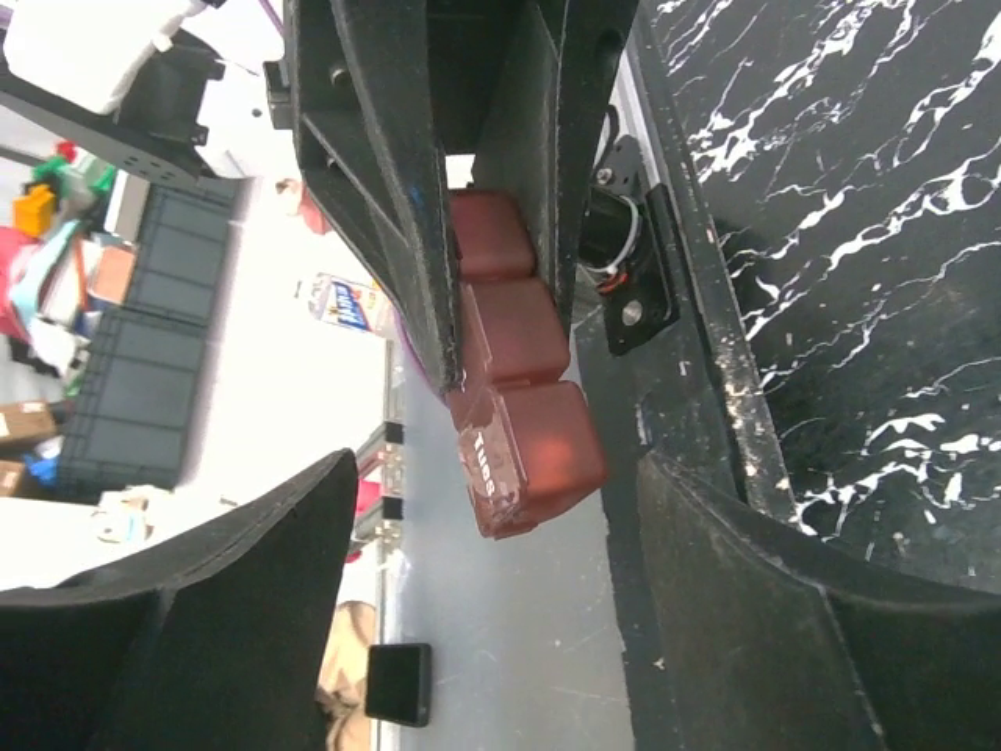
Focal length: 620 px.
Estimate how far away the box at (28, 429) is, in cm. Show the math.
Actual size ≈ 15.6 cm
Edges: (28, 402), (28, 448)
Size in the image = 448 − 402 = 46 px
Distance = focal length × actual size ÷ size in the image = 620 × 15.6 ÷ 46 = 210.3 cm
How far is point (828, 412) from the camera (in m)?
0.333
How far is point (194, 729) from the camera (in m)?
0.071
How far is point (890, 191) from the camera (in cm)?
32.9
